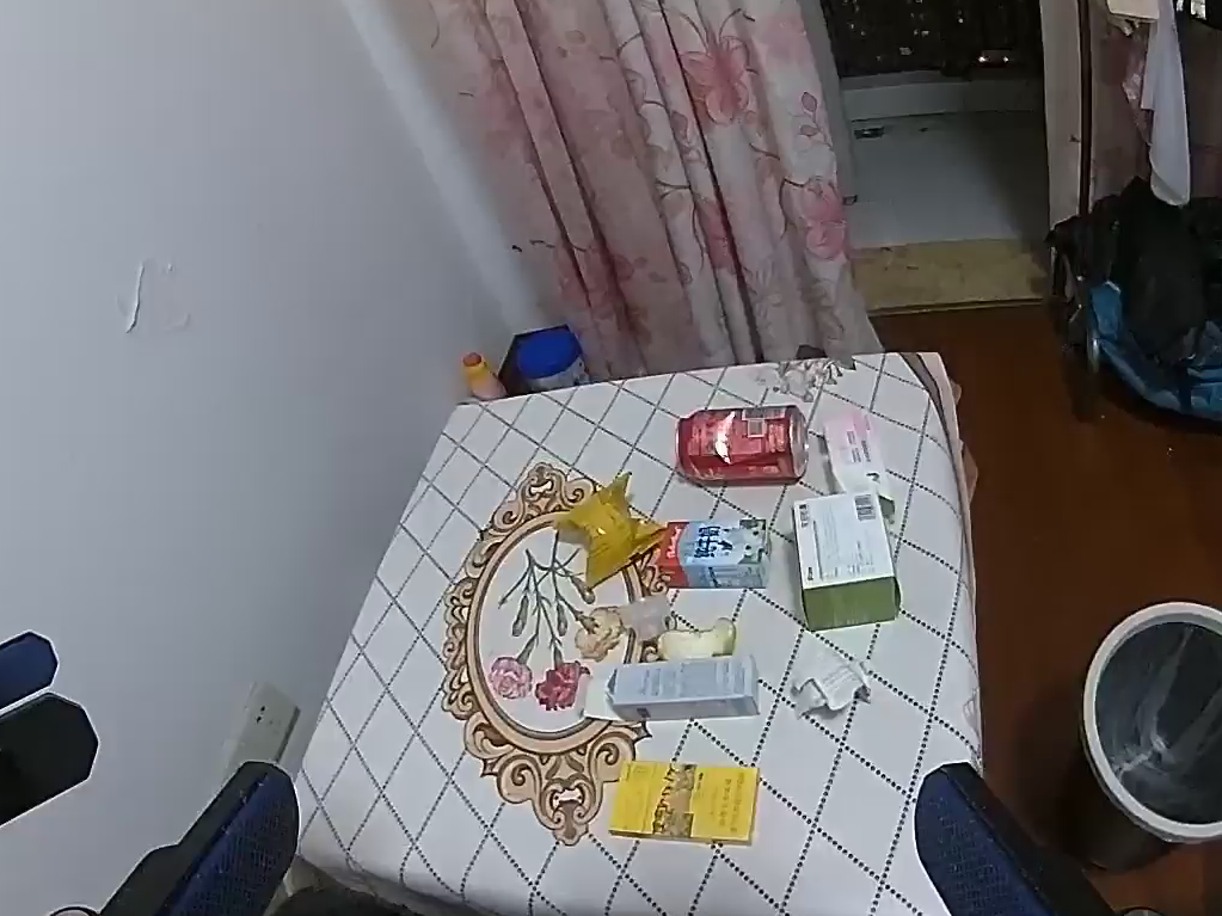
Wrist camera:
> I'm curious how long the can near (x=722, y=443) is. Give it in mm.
113 mm.
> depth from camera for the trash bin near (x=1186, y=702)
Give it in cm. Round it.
64 cm.
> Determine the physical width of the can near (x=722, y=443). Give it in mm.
64 mm.
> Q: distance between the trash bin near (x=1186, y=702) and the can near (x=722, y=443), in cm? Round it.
63 cm.
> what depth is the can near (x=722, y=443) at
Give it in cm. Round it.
63 cm.
